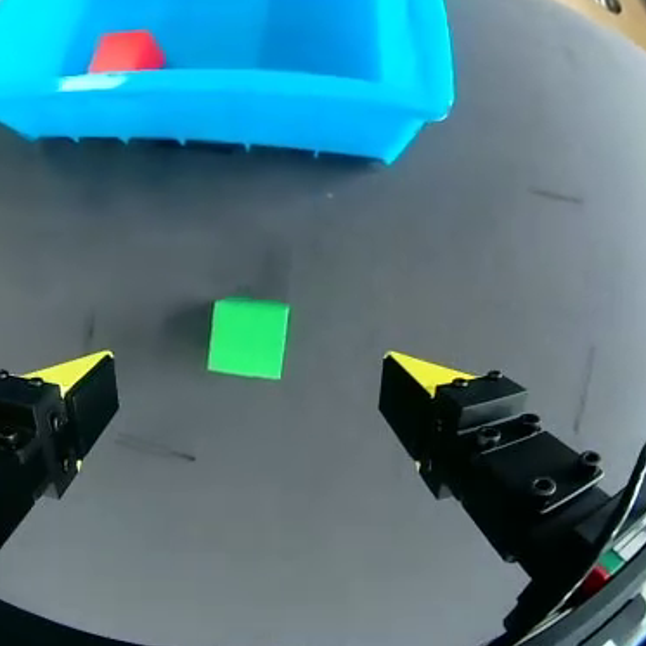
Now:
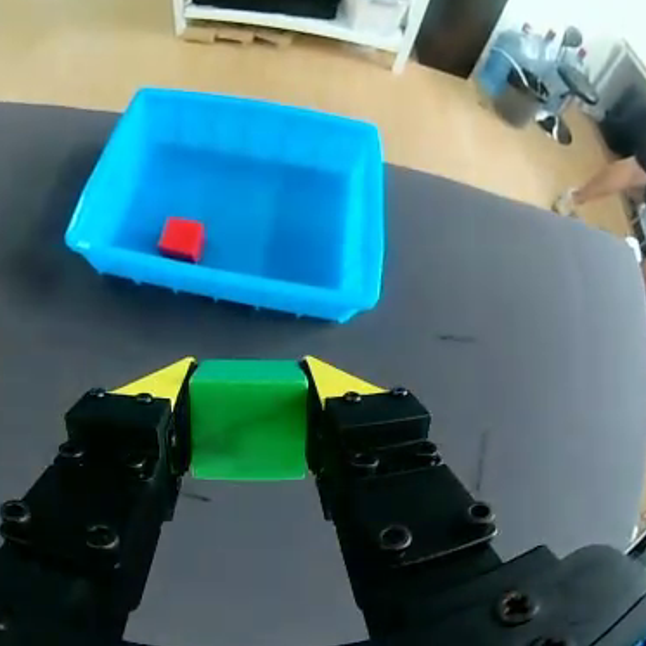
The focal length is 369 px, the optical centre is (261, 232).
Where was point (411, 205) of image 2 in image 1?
[469, 3]
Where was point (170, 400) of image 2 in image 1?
on the gripper
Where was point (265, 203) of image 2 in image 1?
[254, 2]
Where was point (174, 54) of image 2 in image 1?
out of view
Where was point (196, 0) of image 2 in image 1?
out of view
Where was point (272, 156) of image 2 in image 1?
out of view
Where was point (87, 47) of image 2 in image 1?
out of view
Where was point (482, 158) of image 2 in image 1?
hidden
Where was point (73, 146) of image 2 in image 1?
hidden
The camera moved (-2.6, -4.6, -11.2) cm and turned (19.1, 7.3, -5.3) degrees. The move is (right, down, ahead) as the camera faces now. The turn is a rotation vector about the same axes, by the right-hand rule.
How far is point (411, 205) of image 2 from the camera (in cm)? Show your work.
In image 1: (469, 3)
Lens distortion: too large to triangulate
Depth by eye: about 35.8 cm
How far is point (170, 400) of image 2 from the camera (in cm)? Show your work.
In image 1: it moves with the camera, so can't triangulate
Depth by eye: about 8.2 cm
